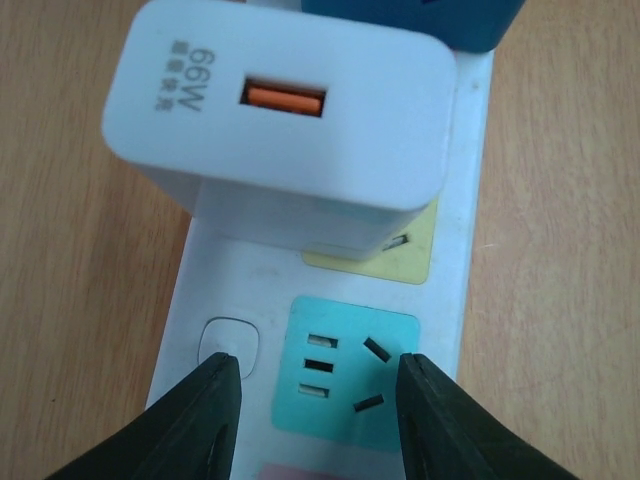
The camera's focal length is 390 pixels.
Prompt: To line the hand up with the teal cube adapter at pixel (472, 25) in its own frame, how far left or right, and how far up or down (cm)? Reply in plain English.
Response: To line the gripper up with the teal cube adapter at pixel (472, 25) in its own frame, it should move 4.0 centimetres to the right and 7.8 centimetres up.

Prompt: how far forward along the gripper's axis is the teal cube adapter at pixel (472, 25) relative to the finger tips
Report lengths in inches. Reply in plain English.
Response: Counting only the direction the gripper points, the teal cube adapter at pixel (472, 25) is ahead of the jaw tips by 1.8 inches.

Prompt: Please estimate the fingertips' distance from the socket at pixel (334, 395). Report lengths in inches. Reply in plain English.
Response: The Euclidean distance from the gripper fingertips to the socket at pixel (334, 395) is 0.3 inches.

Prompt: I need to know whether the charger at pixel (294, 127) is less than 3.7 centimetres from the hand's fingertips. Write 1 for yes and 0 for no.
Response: 0

